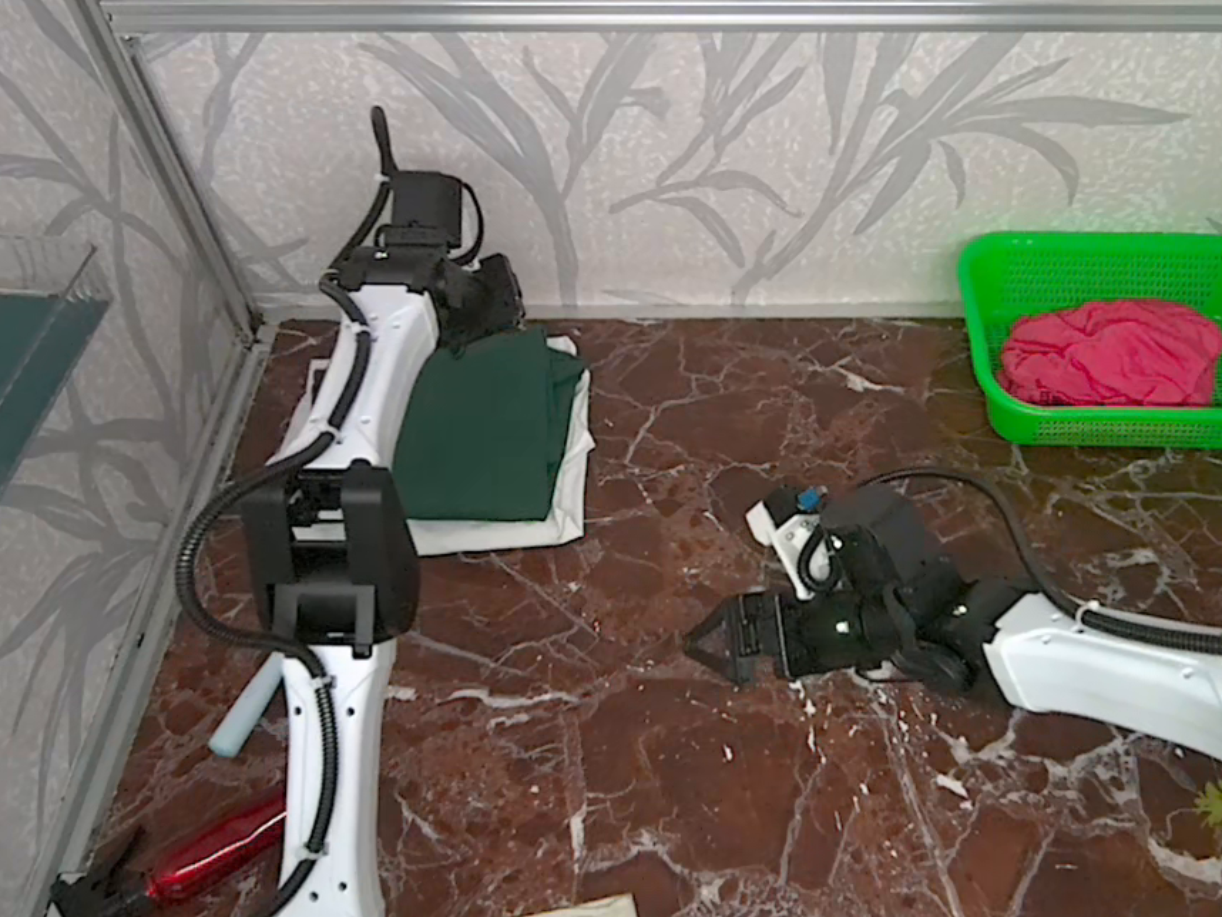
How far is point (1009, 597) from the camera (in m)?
0.668
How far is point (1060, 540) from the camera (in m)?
1.045
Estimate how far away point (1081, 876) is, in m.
0.839
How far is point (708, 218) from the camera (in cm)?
119.0
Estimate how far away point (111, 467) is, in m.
1.024
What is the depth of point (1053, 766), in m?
0.896
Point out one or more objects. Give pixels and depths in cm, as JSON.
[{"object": "pink crumpled t-shirt", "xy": [1137, 353], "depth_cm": 113.1}]
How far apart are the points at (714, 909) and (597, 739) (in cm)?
17.1
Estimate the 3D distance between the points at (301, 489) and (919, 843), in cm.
56.0
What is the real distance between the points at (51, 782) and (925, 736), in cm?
76.6
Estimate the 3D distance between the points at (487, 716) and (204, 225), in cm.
63.1
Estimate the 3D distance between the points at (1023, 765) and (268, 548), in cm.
63.5
